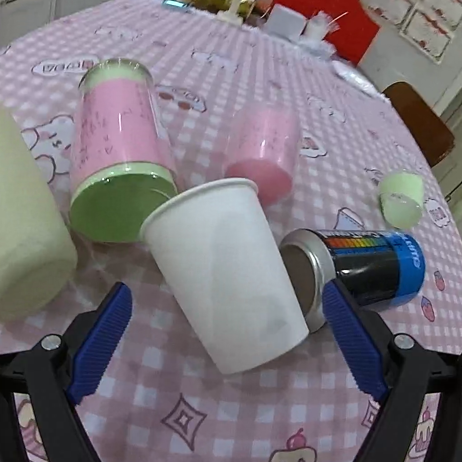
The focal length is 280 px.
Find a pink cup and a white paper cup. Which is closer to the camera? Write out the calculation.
Pink cup: at (262, 152), depth ≈ 20.1 cm
White paper cup: at (212, 243), depth ≈ 12.9 cm
Comparison: 12.9 < 20.1
Answer: white paper cup
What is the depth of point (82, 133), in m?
0.142
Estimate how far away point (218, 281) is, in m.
0.127
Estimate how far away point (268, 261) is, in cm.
13.4
